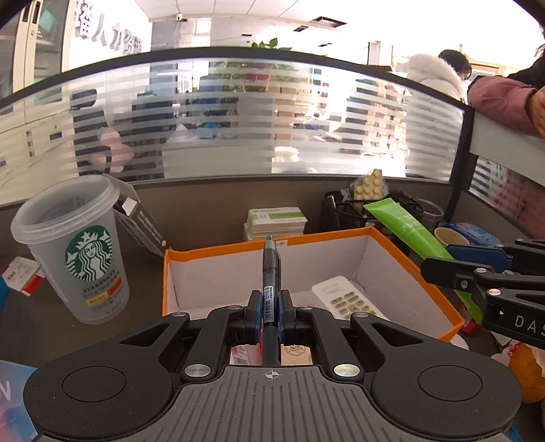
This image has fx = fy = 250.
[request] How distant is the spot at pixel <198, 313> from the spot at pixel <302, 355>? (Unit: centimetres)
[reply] 15.9
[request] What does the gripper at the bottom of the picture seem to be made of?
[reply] It seems to be made of black plastic.
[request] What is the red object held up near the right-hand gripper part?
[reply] It's bright green, not red.
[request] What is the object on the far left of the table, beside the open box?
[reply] It is a translucent cup with a round green logo.
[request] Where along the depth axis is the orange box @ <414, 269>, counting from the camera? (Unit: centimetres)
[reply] 28.4
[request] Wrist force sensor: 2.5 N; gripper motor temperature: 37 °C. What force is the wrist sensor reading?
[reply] The wrist force sensor reads 2.5 N.
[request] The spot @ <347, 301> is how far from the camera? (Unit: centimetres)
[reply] 29.2
